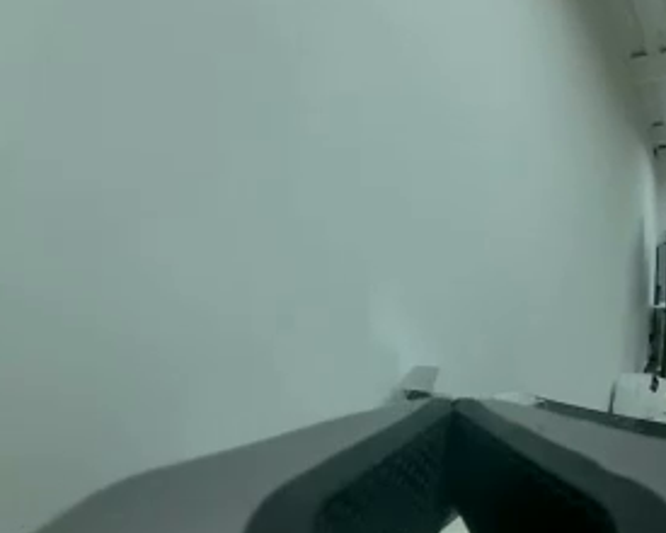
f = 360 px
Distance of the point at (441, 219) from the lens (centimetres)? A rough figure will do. 66
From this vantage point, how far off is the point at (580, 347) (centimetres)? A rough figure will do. 131
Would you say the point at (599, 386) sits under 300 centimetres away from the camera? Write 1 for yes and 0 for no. 1
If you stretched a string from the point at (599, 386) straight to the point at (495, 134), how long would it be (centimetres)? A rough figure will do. 169
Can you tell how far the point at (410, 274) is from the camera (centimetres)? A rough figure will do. 60
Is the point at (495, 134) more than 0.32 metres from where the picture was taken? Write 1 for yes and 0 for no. 1
